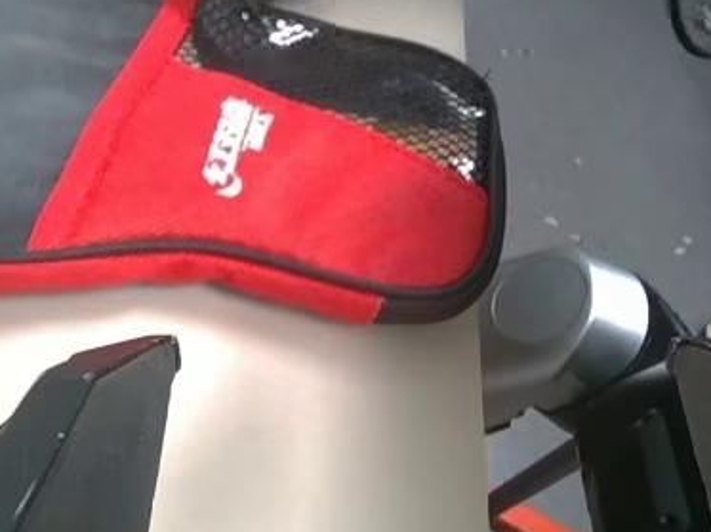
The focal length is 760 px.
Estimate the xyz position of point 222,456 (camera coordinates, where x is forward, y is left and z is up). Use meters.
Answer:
(0.171, 0.031, -0.044)

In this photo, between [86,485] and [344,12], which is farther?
[344,12]

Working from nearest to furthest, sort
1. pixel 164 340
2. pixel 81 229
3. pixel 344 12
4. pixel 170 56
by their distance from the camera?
pixel 164 340 < pixel 81 229 < pixel 170 56 < pixel 344 12

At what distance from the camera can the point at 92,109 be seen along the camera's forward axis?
208 mm

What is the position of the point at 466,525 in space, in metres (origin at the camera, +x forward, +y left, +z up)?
(0.177, -0.026, -0.062)

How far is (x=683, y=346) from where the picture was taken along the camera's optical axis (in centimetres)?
10.3

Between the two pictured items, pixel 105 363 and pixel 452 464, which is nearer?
pixel 105 363

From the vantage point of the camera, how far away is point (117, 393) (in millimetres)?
81

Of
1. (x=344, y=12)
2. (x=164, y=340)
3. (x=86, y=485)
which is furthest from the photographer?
(x=344, y=12)

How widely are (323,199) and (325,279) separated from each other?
0.03 m

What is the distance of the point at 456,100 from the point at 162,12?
0.10 m

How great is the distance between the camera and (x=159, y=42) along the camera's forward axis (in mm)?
231

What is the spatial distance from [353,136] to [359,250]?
0.144ft

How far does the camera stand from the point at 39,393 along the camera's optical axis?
7.4 cm

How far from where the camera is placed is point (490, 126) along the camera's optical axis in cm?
25.1

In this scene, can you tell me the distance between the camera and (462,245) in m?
0.22

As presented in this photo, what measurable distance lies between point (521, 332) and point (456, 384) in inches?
8.22

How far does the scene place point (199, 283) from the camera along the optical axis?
0.655ft

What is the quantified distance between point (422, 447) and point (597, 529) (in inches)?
6.69

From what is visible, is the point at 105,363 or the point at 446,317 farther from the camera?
the point at 446,317

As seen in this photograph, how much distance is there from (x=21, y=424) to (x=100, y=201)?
0.13 m

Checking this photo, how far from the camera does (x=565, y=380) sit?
1.235 ft

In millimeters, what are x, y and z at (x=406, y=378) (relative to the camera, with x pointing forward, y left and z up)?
(199, -14, -30)
